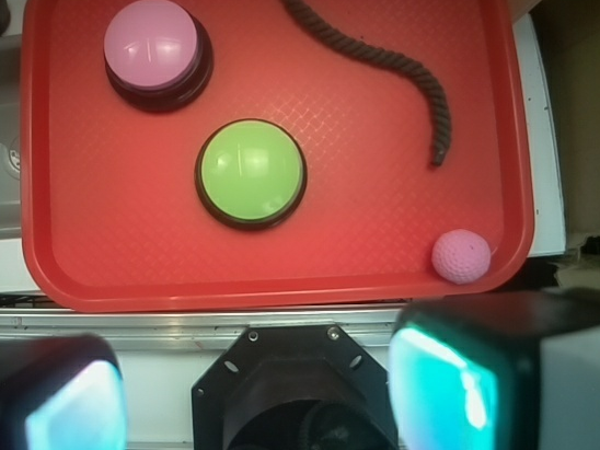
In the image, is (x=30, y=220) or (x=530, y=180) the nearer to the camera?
(x=30, y=220)

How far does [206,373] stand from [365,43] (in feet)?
1.003

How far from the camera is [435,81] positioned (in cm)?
31.6

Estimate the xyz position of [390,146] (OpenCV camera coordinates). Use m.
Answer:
(0.078, -0.068, 0.318)

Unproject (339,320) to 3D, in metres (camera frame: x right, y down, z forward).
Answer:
(0.032, 0.077, 0.294)

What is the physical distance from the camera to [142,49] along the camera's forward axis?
0.876ft

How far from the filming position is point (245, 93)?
1.006ft

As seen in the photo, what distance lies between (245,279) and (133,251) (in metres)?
0.097

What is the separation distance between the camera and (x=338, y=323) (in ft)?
0.964

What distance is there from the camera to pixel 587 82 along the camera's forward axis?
0.304m

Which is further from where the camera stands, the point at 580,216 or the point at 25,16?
the point at 580,216

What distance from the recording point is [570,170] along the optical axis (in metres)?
0.334

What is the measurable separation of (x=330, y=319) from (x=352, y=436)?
104 millimetres

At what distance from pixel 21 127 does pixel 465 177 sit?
15.08 inches

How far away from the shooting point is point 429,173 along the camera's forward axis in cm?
32.1

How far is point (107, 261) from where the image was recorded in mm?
284

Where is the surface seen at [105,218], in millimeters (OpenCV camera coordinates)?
(-162, -6, 286)

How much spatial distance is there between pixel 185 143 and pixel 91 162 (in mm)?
82

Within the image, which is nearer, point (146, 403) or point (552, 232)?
point (146, 403)

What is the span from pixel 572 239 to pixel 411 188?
16.1 cm

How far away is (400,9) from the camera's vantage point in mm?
327
